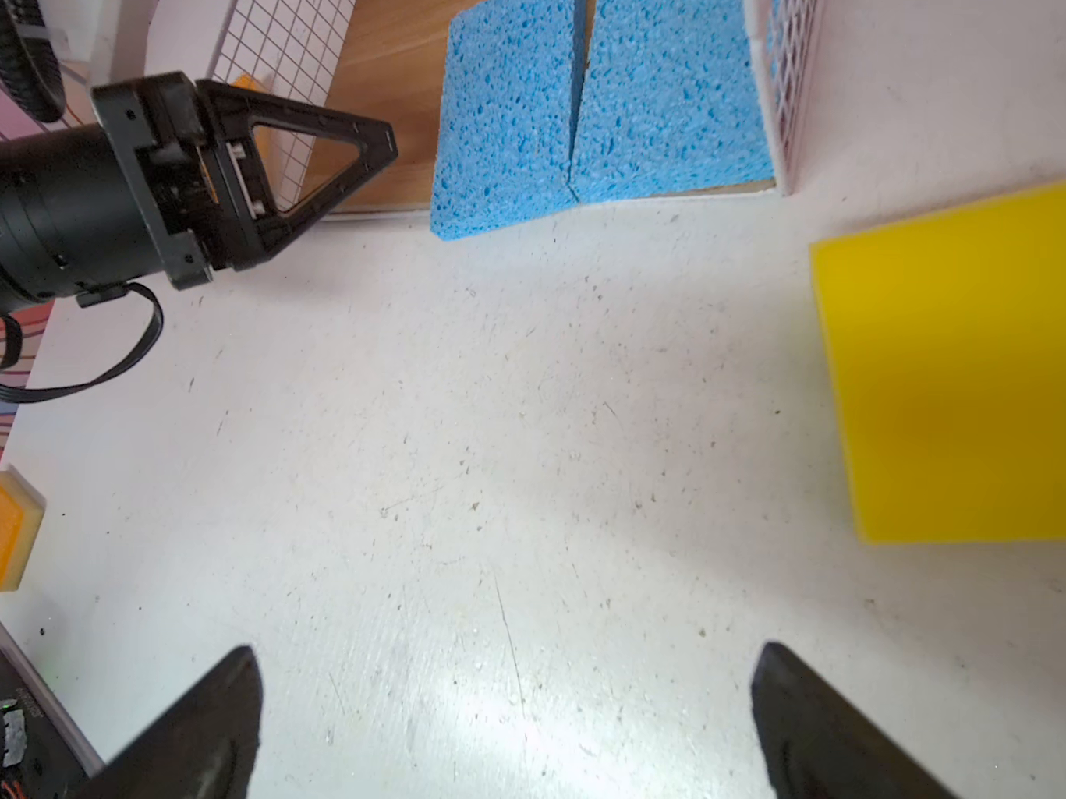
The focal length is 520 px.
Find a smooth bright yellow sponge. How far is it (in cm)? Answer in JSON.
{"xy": [1030, 420], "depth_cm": 12.9}
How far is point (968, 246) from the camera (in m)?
0.144
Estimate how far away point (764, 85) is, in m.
0.146
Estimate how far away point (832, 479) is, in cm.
17.2
